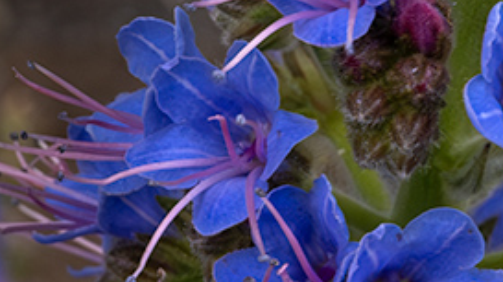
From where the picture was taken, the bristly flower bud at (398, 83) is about 18.7 cm away.
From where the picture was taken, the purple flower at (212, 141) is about 19.3 cm away.
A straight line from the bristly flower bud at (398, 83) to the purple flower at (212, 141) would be 1.6 cm long.
